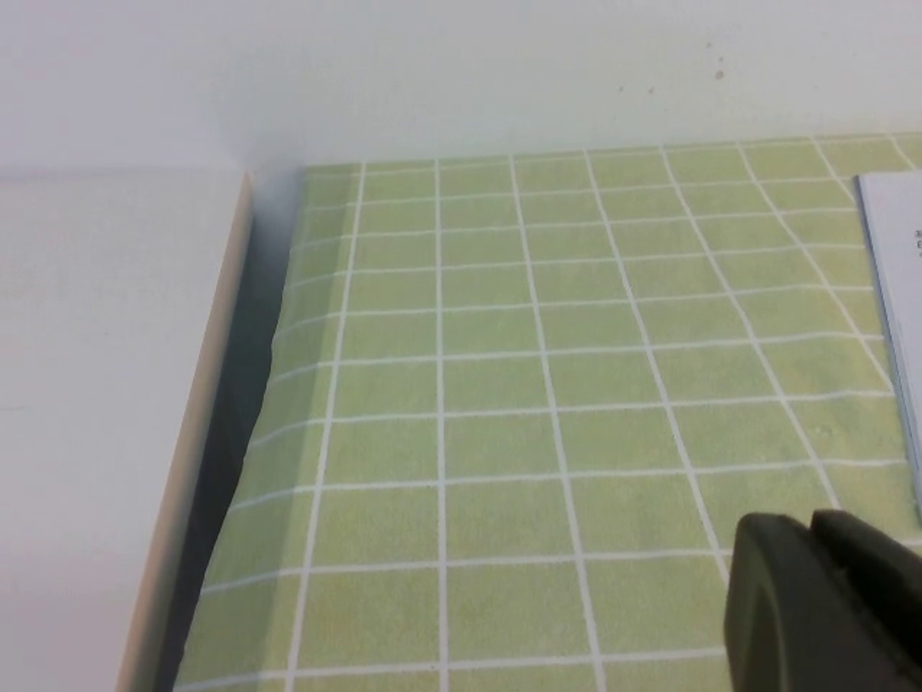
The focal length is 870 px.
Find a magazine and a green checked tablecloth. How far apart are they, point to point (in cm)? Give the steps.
Magazine: pixel (901, 289), depth ~ 45.1 cm
Green checked tablecloth: pixel (504, 433), depth ~ 37.8 cm
Gap across the image ~ 21.8 cm
Depth gap = 45.1 - 37.8 = 7.3 cm
Distance = sqrt(gap across the image**2 + depth gap**2) = sqrt(21.8**2 + 7.3**2) = 23.0 cm
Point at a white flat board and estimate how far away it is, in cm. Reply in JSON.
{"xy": [101, 418], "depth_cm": 40.0}
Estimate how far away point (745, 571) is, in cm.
10.7
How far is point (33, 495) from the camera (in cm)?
36.3
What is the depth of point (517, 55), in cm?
56.3
